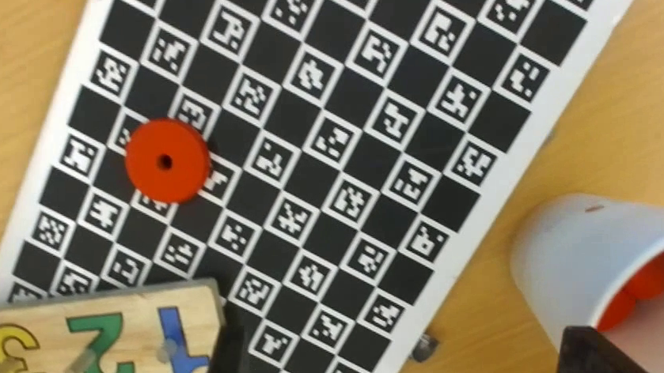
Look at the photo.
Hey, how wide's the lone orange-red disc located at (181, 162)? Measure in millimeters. 38
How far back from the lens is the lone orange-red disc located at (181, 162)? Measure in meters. 0.254
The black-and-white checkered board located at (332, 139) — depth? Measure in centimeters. 25.6
